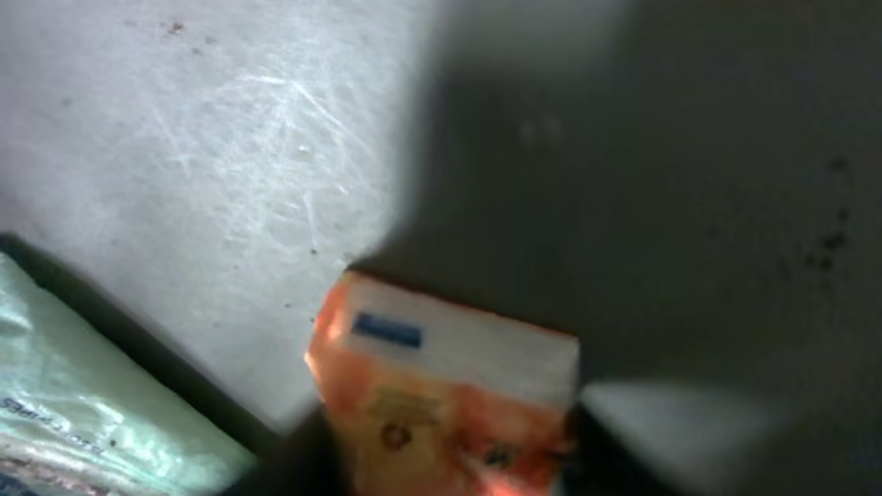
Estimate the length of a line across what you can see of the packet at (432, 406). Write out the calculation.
Real size ≈ 4.3 cm
Edge pixels: (313, 371), (569, 447)
Size in the image = √((569 - 313)² + (447 - 371)²) = 267 px
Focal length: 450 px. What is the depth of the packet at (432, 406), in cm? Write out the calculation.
Depth = focal length × real size / size in the image = 450 × 4.3 / 267 = 7.2 cm
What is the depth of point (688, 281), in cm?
8.5
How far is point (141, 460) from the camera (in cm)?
10.1
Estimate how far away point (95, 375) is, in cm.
9.4
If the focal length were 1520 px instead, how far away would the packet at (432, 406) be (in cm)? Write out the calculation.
Depth = focal length × real size / size in the image = 1520 × 4.3 / 267 = 24.5 cm
